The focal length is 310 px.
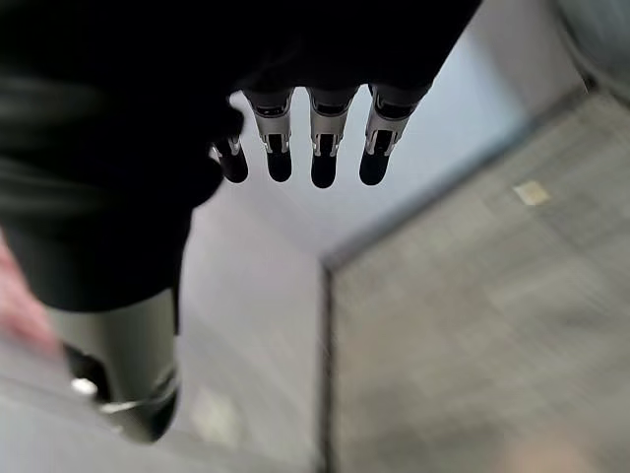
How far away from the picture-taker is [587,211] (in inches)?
26.92

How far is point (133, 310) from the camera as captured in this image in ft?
0.327

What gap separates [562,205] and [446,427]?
573 millimetres

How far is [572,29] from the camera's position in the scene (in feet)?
2.579

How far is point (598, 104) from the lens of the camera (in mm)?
807

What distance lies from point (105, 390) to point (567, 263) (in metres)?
0.831

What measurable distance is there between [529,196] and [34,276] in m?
0.998

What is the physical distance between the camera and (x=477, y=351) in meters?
0.698

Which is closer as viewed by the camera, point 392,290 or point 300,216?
point 392,290

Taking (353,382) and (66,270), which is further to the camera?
(353,382)

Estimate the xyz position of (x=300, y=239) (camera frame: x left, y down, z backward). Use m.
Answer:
(0.004, -0.055, -1.385)

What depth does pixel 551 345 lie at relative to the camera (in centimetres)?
59.9

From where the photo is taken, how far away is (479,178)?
0.989m

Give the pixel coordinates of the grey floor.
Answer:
(472, 296)

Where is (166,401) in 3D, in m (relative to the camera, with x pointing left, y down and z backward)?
(0.056, 0.062, -0.131)

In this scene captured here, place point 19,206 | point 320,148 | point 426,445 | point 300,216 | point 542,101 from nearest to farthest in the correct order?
point 19,206
point 320,148
point 426,445
point 542,101
point 300,216

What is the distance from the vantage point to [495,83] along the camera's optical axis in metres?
0.925

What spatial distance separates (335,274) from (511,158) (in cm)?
72.7
